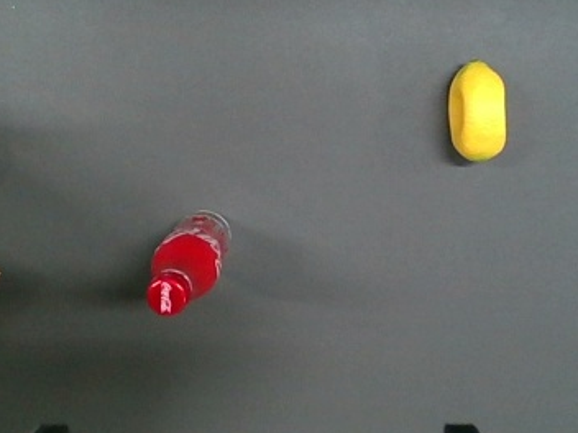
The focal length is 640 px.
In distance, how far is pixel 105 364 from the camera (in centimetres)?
62.8

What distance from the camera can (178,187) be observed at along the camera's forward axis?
0.60 meters

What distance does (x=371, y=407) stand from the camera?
63.5 cm

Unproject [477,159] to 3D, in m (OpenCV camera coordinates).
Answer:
(0.167, -0.050, 0.561)

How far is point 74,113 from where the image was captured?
58.4 centimetres

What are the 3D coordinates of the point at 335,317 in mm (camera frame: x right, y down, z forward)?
(46, 99, 618)

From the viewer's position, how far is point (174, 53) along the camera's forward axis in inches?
22.60

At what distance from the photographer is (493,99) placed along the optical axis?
53.4 cm

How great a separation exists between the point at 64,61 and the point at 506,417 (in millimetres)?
551

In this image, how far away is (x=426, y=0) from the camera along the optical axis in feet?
1.86

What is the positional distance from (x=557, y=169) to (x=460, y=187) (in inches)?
3.64

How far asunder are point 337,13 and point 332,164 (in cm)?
13.6

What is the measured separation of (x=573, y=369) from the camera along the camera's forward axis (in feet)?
2.06

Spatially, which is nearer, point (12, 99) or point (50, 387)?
point (12, 99)

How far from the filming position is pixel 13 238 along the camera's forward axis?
0.60 m

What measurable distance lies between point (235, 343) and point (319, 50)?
29.2 cm

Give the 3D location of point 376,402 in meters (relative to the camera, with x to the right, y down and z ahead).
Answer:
(0.088, 0.188, 0.634)

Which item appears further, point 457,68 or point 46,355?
point 46,355

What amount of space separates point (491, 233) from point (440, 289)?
0.07 metres

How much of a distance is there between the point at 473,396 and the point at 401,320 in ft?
0.36
